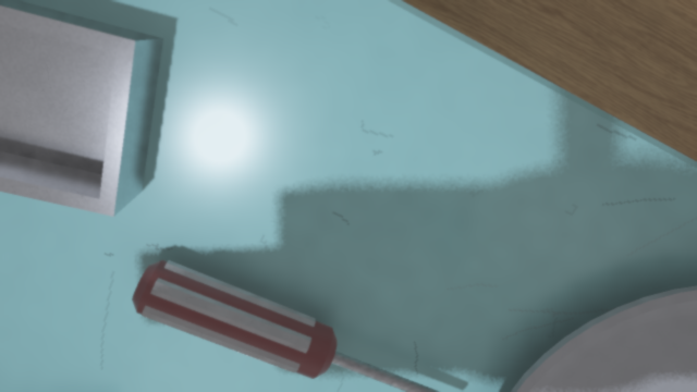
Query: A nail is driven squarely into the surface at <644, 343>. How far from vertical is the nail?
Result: 0 degrees.
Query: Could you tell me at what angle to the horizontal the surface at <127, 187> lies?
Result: 90 degrees.
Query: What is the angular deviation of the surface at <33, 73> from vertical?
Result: 90 degrees.
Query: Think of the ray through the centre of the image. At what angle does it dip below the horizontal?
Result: 71 degrees.
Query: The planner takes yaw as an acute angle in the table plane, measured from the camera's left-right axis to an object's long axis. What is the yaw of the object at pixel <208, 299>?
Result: 26 degrees.
